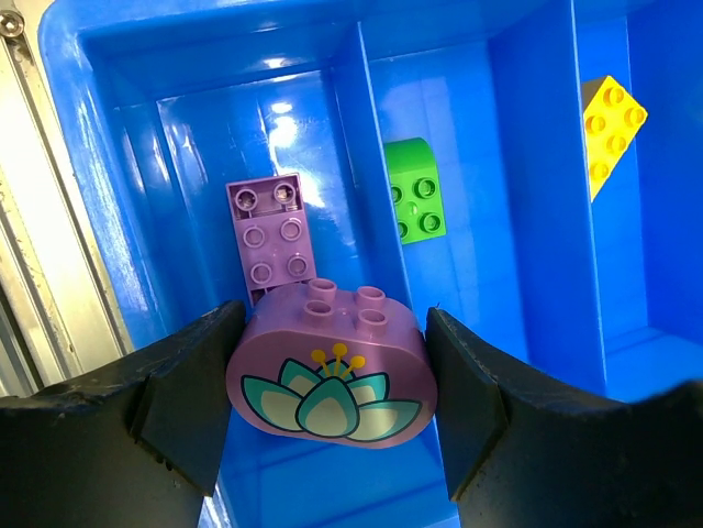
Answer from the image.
Need to know how much deeper the tray seen at (537, 165) is than the flower-printed purple brick seen at (327, 369). Measure in centimeters.
=> 8.2 centimeters.
What's the camera's distance to point (49, 147)? Measure in centimeters.
=> 18.6 centimeters.
i need the depth for point (660, 166)
Measure in centimeters.
=> 22.7 centimeters.
